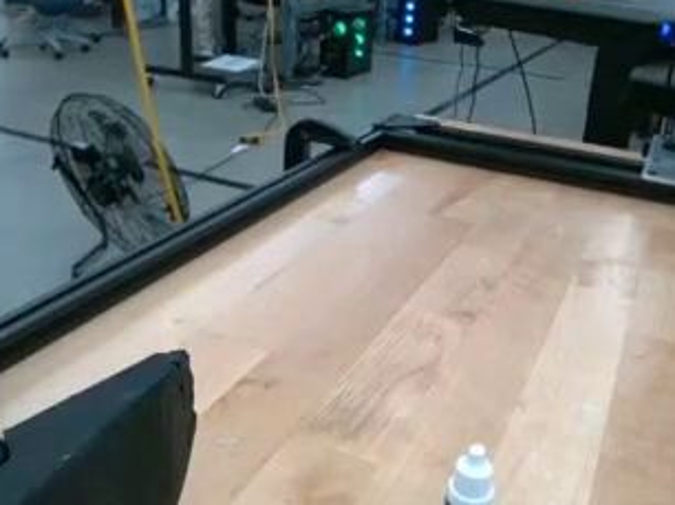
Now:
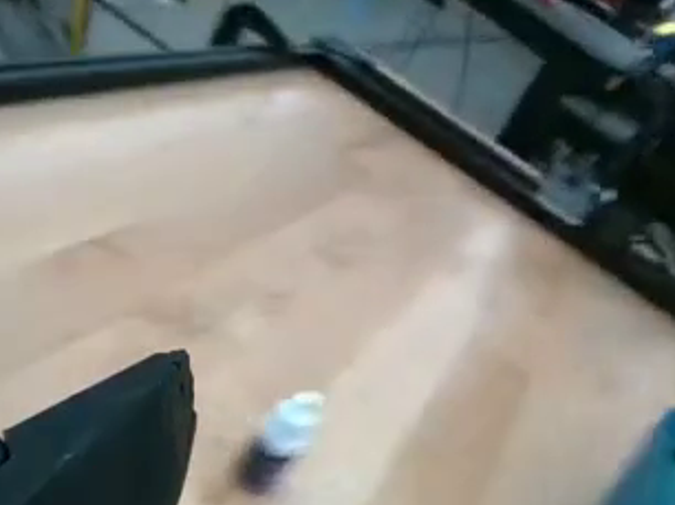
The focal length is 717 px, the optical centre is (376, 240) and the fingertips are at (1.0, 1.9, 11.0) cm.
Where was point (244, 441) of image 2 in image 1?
out of view
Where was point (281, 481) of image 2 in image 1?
out of view
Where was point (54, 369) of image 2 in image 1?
out of view
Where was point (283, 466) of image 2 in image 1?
out of view
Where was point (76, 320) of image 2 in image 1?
[250, 456]
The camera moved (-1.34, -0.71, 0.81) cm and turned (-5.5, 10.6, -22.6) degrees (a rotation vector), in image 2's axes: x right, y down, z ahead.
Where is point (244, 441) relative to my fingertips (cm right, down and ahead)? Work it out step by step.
Same point in image 1: out of view, so can't triangulate
Estimated depth: about 29.6 cm
Right of the camera = (x - centre x) * depth / focal length = (244 - 376) * 29.6 / 717 = -5.4 cm
Down from the camera = (y - centre y) * depth / focal length = (441 - 240) * 29.6 / 717 = 8.3 cm
From the fingertips = (right, down, depth) - fingertips = (-5.4, 8.3, 29.6) - (1.0, 1.9, 11.0) = (-6.4, 6.4, 18.6) cm
Between the fingers? no
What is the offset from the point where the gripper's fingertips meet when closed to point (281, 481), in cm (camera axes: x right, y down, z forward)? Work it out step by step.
Same point in image 1: out of view, so can't triangulate
Estimated depth: about 28.6 cm
Right of the camera = (x - centre x) * depth / focal length = (281 - 376) * 28.6 / 717 = -3.8 cm
Down from the camera = (y - centre y) * depth / focal length = (481 - 240) * 28.6 / 717 = 9.6 cm
From the fingertips = (right, down, depth) - fingertips = (-3.8, 9.6, 28.6) - (1.0, 1.9, 11.0) = (-4.8, 7.7, 17.6) cm
Between the fingers? no
